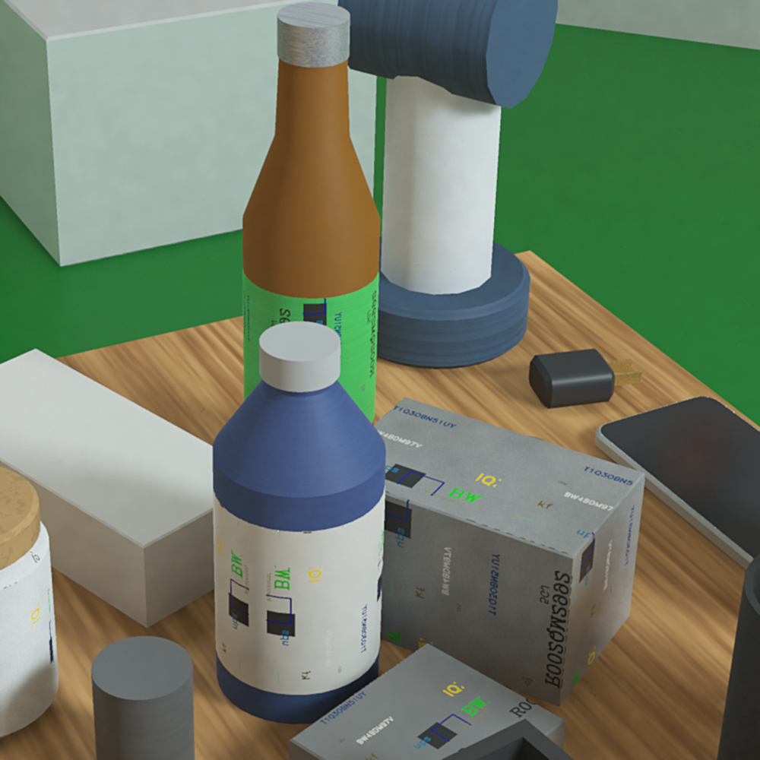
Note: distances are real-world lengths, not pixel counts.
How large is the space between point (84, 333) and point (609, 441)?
173.8cm

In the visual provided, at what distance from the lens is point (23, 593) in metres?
0.731

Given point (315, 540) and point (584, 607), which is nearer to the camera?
point (315, 540)

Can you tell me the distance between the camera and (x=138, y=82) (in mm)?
2687

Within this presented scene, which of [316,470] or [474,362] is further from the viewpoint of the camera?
[474,362]

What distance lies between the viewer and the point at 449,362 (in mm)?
1011

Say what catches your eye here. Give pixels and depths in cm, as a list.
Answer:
- plug (577, 378): 97.8 cm

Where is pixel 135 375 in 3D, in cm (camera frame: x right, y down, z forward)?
(-12.5, -0.2, 100.3)

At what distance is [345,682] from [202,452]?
0.143 meters

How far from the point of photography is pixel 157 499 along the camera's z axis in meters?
0.831

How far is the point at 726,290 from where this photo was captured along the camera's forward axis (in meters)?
2.762

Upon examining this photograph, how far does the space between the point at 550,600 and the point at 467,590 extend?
0.122 feet

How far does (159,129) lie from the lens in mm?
2736

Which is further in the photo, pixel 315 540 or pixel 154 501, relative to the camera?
pixel 154 501

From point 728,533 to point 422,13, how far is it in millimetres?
284

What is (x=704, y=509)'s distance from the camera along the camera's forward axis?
89.7 centimetres

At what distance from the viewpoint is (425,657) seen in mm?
769

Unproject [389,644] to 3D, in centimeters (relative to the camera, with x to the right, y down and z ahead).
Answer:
(0.4, 11.0, 81.9)
